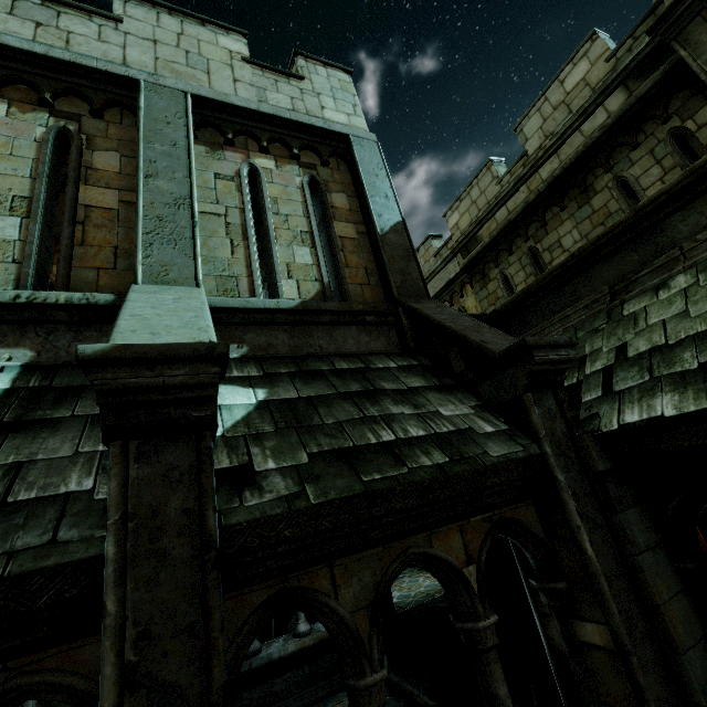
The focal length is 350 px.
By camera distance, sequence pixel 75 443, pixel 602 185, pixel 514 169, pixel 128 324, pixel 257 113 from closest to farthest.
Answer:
1. pixel 75 443
2. pixel 128 324
3. pixel 257 113
4. pixel 602 185
5. pixel 514 169

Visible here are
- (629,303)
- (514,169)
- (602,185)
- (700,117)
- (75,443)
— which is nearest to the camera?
(75,443)

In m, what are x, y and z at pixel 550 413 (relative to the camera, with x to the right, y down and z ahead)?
(1.87, 0.57, 3.35)

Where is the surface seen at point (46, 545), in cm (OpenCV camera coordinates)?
(-151, 94, 174)

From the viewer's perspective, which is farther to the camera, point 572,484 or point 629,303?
point 629,303

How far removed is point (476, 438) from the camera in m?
3.18

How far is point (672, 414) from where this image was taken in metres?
2.74

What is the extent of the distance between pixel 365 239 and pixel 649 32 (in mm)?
6119

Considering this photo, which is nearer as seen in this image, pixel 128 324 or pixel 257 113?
pixel 128 324

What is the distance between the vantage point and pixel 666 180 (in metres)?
6.44

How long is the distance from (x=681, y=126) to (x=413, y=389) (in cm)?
715

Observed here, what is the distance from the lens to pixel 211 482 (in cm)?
200

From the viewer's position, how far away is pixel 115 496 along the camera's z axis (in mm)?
1797

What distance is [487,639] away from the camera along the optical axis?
262 centimetres

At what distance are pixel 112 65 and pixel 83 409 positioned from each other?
4.96m

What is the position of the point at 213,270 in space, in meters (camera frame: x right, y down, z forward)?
(-1.73, -1.03, 4.38)

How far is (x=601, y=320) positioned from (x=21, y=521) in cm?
525

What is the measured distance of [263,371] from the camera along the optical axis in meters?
3.62

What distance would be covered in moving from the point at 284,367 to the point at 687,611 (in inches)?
158

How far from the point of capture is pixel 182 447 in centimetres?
204

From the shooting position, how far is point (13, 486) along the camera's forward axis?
1990 mm

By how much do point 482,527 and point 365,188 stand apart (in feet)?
16.7

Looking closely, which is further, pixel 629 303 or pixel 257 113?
pixel 257 113
